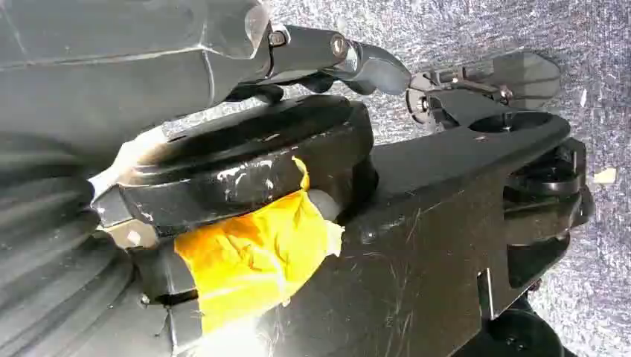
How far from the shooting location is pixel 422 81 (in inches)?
15.53

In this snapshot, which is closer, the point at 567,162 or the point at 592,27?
the point at 567,162

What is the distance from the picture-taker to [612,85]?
0.978ft

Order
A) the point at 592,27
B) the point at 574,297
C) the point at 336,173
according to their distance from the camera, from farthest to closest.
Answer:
the point at 574,297 > the point at 592,27 > the point at 336,173

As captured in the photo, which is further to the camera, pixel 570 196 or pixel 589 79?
pixel 589 79

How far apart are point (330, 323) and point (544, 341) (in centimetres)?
19.2

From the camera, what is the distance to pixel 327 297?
0.126 meters

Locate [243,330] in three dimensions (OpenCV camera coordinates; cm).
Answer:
(-2.9, 5.7, 11.9)

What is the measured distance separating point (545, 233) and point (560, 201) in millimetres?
19

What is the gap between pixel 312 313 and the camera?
126 millimetres

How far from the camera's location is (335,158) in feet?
0.393

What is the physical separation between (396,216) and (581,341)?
46.2 cm

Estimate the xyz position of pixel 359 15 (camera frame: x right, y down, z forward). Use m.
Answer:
(0.050, -0.218, 0.418)

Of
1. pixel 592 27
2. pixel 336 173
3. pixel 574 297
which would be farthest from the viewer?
pixel 574 297

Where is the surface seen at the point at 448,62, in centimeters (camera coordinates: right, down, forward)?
(14.9, -13.8, 37.2)

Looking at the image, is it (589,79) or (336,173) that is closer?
(336,173)

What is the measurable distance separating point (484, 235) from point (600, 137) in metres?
0.277

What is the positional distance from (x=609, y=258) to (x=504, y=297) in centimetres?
30.2

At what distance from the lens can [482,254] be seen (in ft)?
0.504

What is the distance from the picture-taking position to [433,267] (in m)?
0.142

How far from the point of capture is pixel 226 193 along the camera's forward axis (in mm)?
109

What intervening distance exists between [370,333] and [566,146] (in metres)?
0.140

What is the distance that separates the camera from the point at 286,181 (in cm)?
11.2
